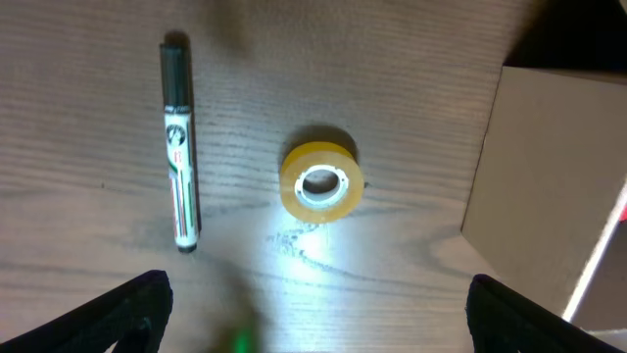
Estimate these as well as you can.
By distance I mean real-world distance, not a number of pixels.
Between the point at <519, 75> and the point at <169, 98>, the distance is 210 mm.
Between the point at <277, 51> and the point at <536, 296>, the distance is 209 mm.
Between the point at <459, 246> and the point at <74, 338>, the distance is 274 mm.
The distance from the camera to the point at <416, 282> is 284 mm.
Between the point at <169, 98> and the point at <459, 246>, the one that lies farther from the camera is the point at <459, 246>.
